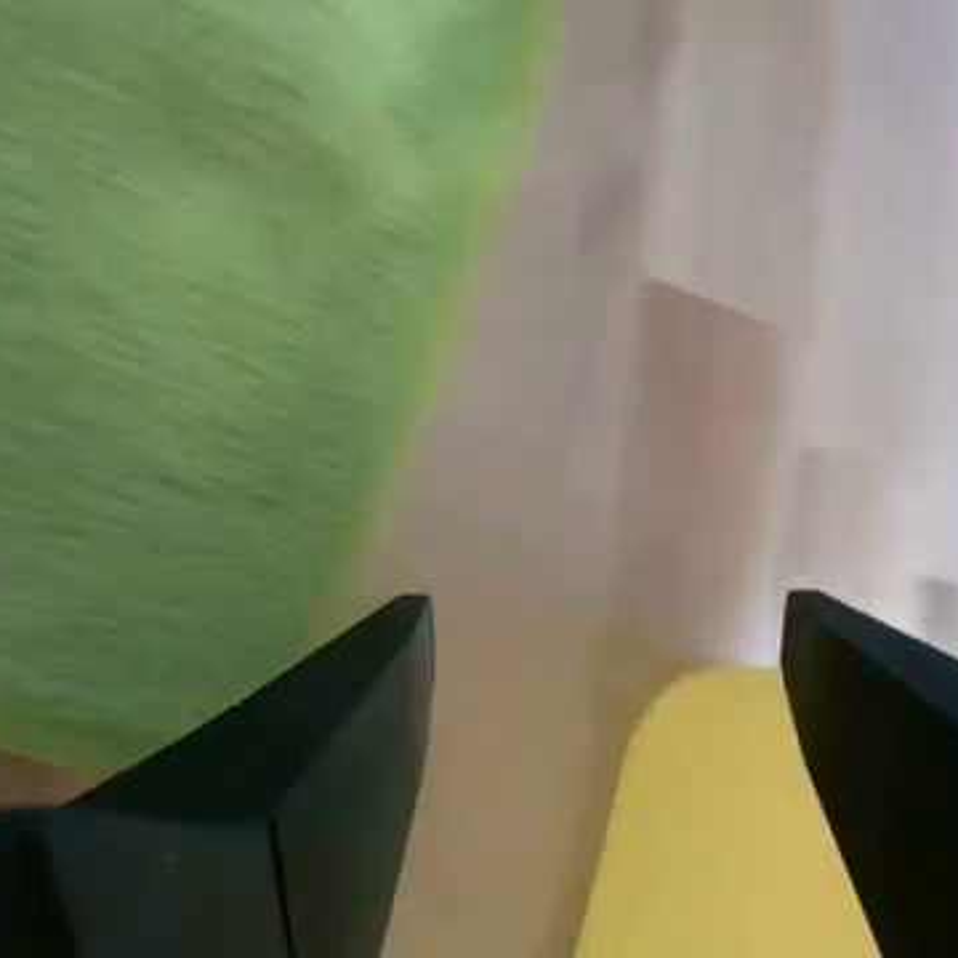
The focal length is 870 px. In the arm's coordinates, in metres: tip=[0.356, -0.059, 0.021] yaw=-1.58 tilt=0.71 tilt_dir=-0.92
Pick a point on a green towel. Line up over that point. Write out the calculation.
Green towel: pixel (81, 227)
Going straight down, the gripper lands at: (475, 609)
Offset right in the picture ≈ -0.058 m
Offset up in the picture ≈ 0.049 m
Picture right, in the arm's axes = (cos(yaw), sin(yaw)) = (cos(-1.58), sin(-1.58)) = (-0.009, -1.000)
Picture up, in the arm's axes = (-sin(yaw), cos(yaw)) = (1.000, -0.009)
Move = offset right × picture right + offset up × picture up = -0.058 × (-0.009, -1.000) + 0.049 × (1.000, -0.009) = (0.050, 0.058) m
New position = tip + move = (0.356, -0.059) + (0.050, 0.058) = (0.406, -0.001) m
Distance to move = √(0.050² + 0.058²) = 0.077 m
Already lined up (within 0.02 m)? 0.077 ≥ 0.02, so no
